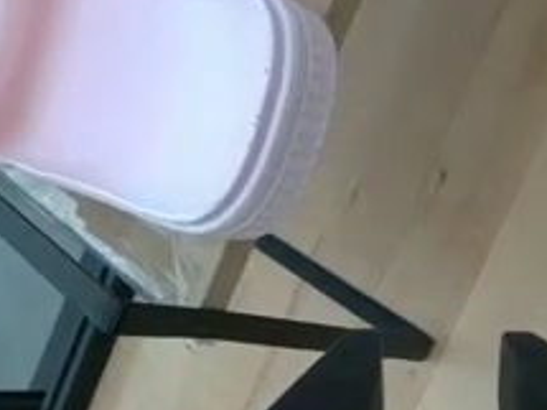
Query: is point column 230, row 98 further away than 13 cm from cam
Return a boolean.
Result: True
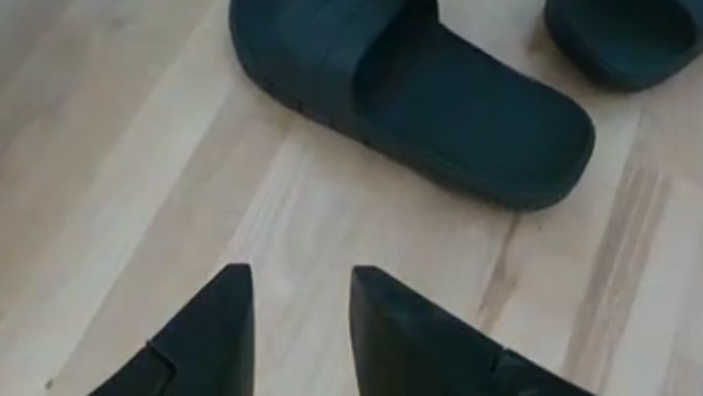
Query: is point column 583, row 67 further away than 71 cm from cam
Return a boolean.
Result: False
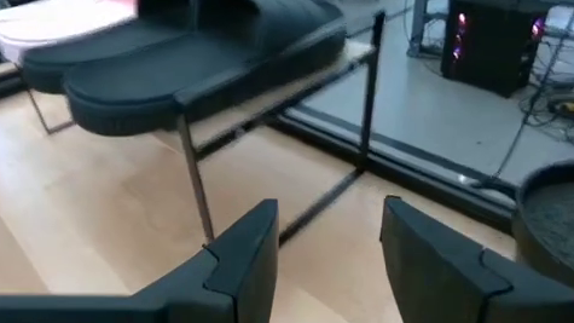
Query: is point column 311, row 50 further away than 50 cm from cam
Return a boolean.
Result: False
